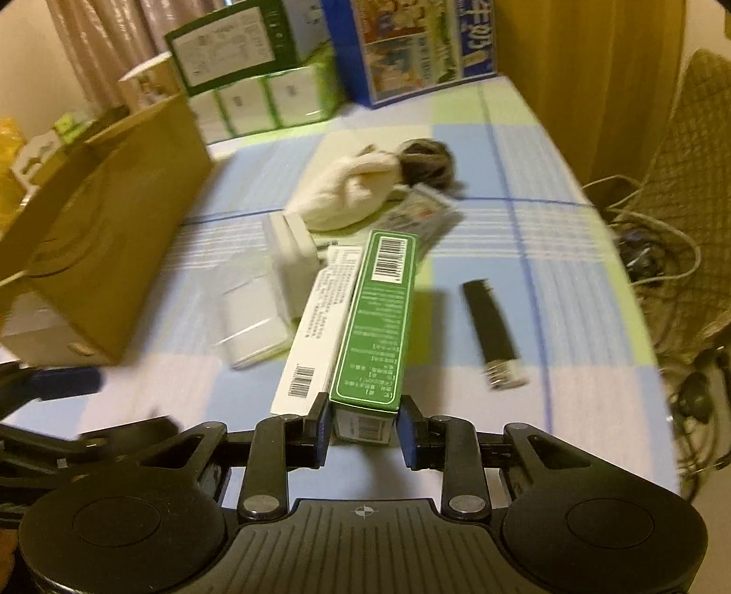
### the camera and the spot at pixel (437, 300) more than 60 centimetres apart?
Nope

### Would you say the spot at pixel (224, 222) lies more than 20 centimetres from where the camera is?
Yep

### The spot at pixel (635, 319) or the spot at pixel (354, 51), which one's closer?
The spot at pixel (635, 319)

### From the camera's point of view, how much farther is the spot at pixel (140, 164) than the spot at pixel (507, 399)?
11 centimetres

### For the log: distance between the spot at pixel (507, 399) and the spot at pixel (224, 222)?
33 centimetres

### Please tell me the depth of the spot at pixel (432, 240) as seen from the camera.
29 centimetres

